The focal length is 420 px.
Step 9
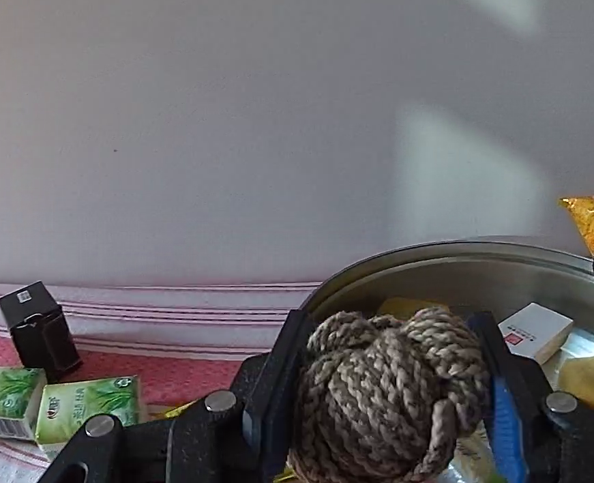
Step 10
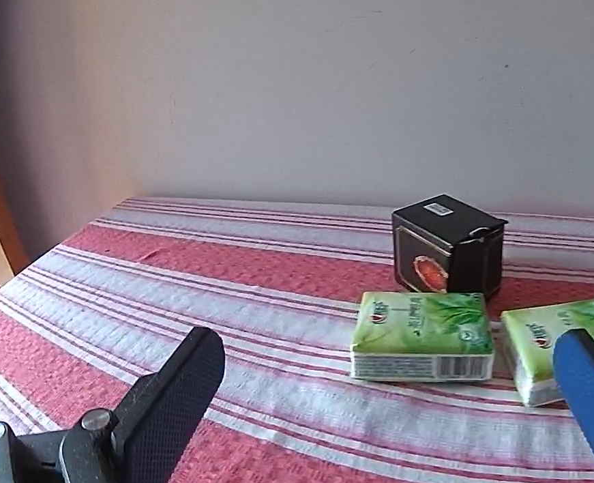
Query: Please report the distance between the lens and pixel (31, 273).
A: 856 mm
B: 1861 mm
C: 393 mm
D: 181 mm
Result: C
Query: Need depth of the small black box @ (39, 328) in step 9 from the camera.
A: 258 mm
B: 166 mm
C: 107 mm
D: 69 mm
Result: A
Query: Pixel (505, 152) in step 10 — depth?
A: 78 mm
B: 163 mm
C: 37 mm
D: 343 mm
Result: D
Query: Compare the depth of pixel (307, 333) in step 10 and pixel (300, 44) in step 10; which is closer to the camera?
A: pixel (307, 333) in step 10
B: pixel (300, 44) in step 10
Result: A
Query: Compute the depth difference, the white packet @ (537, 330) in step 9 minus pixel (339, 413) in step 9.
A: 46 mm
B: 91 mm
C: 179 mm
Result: C
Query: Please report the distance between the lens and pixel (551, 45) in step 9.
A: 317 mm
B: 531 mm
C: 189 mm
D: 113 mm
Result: A
